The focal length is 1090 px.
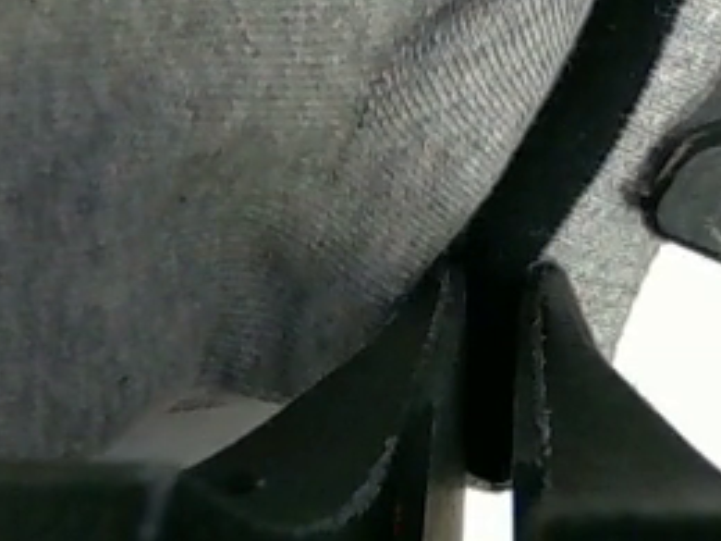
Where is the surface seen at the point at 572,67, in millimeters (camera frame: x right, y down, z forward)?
(28, -26, 138)

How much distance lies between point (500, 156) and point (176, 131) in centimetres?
4.0

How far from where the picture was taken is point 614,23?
5.43 inches

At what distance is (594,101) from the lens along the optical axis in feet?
0.450

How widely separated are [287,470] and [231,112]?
4.7 centimetres

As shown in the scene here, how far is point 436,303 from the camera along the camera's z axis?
0.403 feet

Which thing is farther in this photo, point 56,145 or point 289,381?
point 289,381

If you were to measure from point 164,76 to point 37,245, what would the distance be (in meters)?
0.020

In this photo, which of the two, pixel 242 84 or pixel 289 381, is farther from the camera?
pixel 289 381

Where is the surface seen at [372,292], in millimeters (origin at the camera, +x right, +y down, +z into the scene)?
(2, 3, 135)

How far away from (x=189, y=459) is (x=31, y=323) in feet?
0.109

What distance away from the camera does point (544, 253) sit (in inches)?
5.38

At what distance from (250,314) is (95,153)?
0.103 ft

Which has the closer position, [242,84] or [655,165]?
[242,84]

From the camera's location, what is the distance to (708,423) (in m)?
0.282

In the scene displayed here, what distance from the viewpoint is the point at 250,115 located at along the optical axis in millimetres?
118

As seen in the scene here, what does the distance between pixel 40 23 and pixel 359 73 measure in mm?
37

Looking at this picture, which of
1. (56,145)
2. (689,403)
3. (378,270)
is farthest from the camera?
(689,403)

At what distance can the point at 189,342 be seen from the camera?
127mm

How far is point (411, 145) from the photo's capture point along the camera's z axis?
126mm

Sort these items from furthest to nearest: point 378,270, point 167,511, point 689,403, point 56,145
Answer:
1. point 689,403
2. point 378,270
3. point 56,145
4. point 167,511

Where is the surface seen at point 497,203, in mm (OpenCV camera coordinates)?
(18, -9, 138)

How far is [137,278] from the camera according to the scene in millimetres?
118
